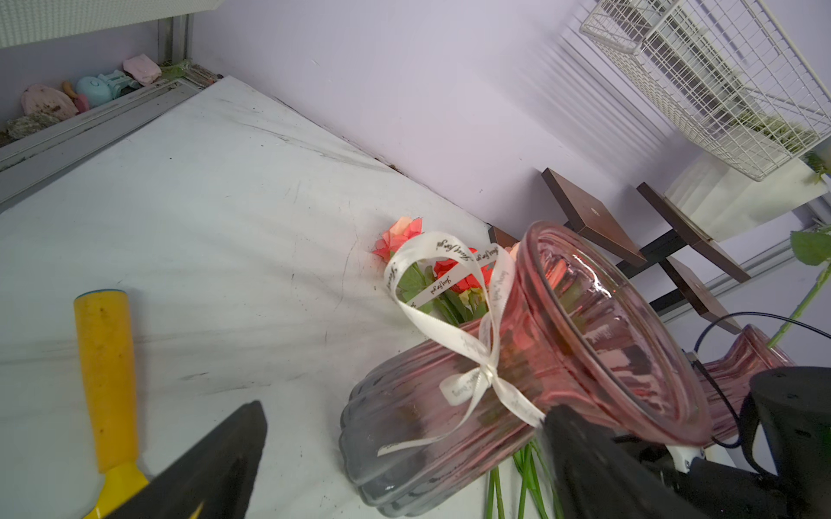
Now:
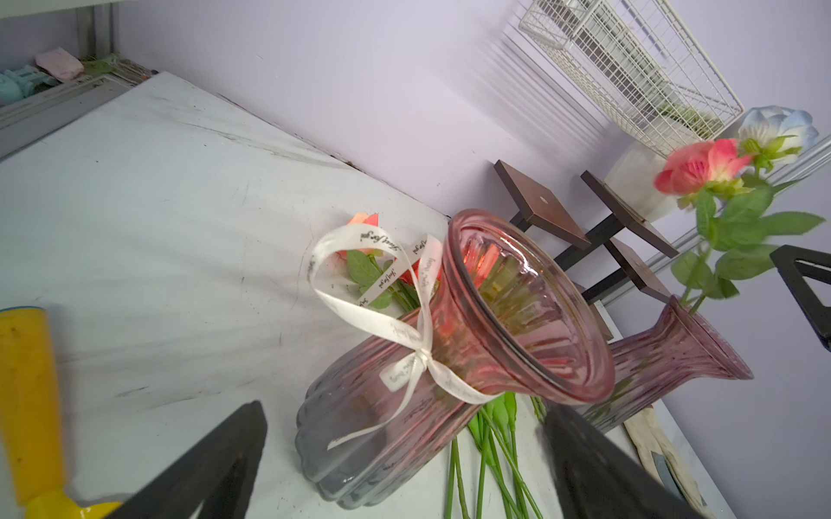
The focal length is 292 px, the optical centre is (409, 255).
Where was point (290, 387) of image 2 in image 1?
[334, 385]
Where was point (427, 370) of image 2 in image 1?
[492, 387]
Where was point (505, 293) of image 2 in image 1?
[571, 312]
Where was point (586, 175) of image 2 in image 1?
[643, 188]
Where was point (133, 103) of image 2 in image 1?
[202, 104]
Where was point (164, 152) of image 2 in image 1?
[227, 150]
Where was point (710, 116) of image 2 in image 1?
[803, 128]
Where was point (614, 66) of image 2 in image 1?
[685, 71]
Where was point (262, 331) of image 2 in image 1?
[309, 328]
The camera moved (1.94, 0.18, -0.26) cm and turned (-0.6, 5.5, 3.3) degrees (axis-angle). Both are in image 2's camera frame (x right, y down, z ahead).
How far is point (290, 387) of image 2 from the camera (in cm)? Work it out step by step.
Same point in image 1: (334, 385)
Lens distortion: small, but non-square pixels can throw off triangulation
Depth ≈ 26.1 cm
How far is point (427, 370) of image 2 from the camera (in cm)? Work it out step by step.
Same point in image 1: (492, 387)
Lens distortion: small, but non-square pixels can throw off triangulation
Depth ≈ 14.8 cm
